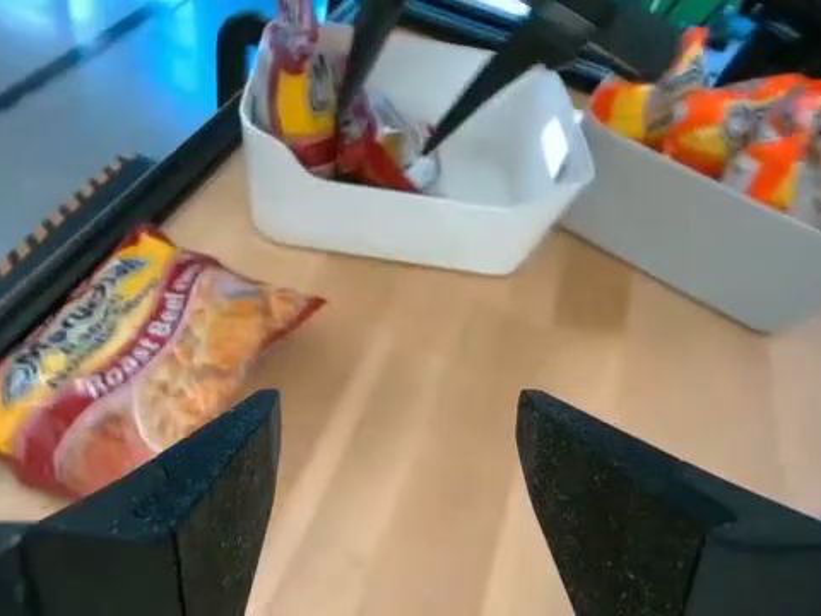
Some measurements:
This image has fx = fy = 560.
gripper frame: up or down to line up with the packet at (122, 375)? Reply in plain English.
In the gripper's frame, pointing straight at the packet at (122, 375) requires the gripper to move down.
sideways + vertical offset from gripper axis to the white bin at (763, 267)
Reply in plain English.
The in-plane displacement from the gripper axis to the white bin at (763, 267) amounts to 24.2 cm right and 3.2 cm down.
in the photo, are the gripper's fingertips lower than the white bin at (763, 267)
Yes.
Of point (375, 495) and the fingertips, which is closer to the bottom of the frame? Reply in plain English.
Point (375, 495) is nearer the bottom of the frame than the fingertips.
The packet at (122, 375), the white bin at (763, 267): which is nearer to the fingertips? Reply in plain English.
Of the packet at (122, 375) and the white bin at (763, 267), the one with less distance to the fingertips is the packet.
